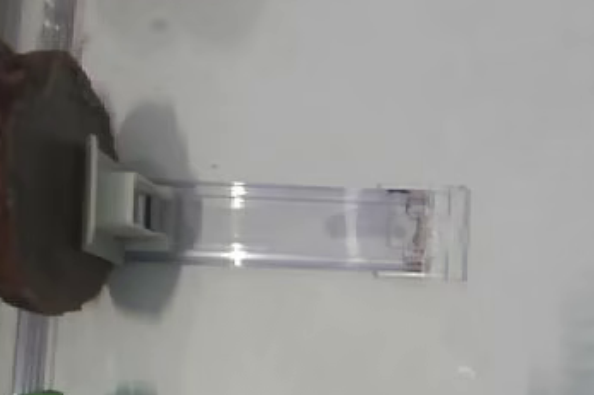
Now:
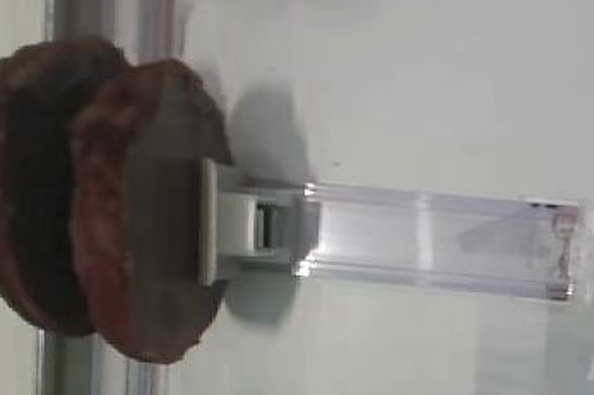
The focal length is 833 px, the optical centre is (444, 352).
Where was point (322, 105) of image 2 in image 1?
[201, 117]
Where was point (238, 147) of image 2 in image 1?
[124, 153]
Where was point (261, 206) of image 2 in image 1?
[141, 188]
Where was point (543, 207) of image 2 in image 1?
[397, 193]
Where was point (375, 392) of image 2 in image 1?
[252, 368]
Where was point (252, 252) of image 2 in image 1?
[131, 224]
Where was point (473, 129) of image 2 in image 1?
[333, 134]
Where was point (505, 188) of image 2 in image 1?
[364, 183]
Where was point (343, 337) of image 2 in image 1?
[221, 319]
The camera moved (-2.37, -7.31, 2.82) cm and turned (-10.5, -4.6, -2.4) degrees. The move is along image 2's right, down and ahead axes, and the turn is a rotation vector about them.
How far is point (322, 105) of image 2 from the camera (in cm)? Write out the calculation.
Same point in image 1: (201, 117)
Lens distortion: small
Without the rotation = (201, 117) rotated by (10.5, 4.6, 2.4) degrees = (271, -61)
Disparity in y = -61 - 105 = -166 px
Pixels from centre = -61 - 352 = -413 px
Depth = (focal length * move down - pixels from centre * move ahead) / disparity = (833 * (-7.31) - (-413) * 2.82) / (-166) = (-6089.23 - (-1164.66)) / (-166) = -4924.57 / (-166) = 29.7 cm
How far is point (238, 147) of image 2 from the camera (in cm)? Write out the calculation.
Same point in image 1: (124, 153)
Lens distortion: small
Without the rotation = (124, 153) rotated by (10.5, 4.6, 2.4) degrees = (193, -22)
Disparity in y = -22 - 147 = -169 px
Pixels from centre = -22 - 352 = -374 px
Depth = (focal length * move down - pixels from centre * move ahead) / disparity = (833 * (-7.31) - (-374) * 2.82) / (-169) = (-6089.23 - (-1054.68)) / (-169) = -5034.55 / (-169) = 29.8 cm
